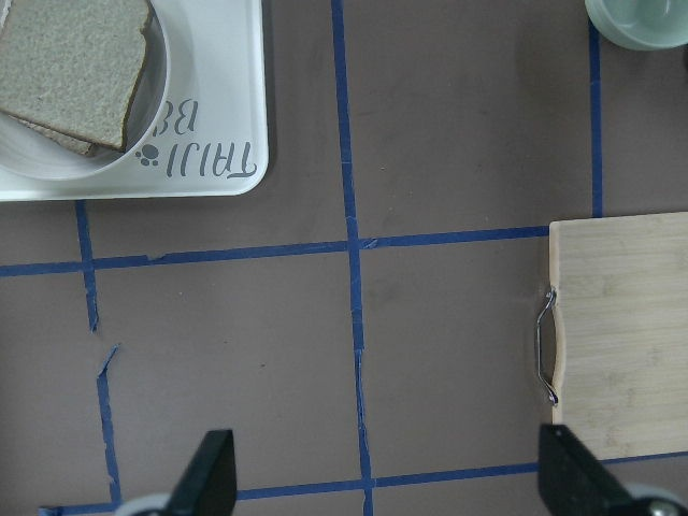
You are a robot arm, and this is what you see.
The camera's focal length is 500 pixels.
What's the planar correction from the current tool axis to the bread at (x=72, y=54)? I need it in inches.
9.0 inches to the left and 7.6 inches up
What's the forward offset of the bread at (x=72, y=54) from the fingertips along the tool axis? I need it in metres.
0.256 metres
